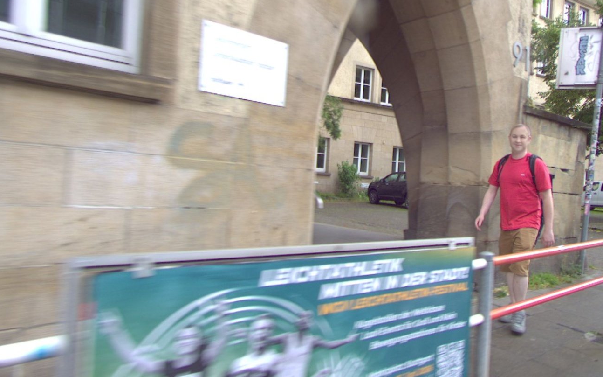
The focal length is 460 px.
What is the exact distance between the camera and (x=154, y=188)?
292 cm

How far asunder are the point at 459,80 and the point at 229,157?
3.30 m

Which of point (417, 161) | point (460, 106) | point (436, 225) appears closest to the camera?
point (460, 106)

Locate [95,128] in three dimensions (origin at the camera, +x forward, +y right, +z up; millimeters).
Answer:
(2708, -1156, 328)

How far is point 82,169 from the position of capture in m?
2.70

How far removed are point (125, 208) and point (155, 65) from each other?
85cm

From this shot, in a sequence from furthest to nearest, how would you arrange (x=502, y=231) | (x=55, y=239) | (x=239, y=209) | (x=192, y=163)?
(x=502, y=231) → (x=239, y=209) → (x=192, y=163) → (x=55, y=239)

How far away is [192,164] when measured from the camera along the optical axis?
3.06 metres

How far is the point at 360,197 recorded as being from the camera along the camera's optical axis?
899 inches

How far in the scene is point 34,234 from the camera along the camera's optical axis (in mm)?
2563

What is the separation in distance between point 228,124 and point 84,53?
935 millimetres

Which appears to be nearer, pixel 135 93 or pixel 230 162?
pixel 135 93

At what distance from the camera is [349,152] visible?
23.9m

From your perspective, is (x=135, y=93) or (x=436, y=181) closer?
(x=135, y=93)

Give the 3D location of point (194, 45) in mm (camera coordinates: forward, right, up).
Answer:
(3042, -686, 887)

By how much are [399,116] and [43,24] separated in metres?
4.81

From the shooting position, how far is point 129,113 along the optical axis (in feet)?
9.25

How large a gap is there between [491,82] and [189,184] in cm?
369

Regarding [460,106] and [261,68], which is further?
[460,106]

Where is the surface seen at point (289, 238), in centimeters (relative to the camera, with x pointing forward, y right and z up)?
(558, -13, -57)

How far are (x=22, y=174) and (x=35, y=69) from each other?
53 centimetres

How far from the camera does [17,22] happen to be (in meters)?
2.67

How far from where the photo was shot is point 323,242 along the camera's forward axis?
5.29 metres
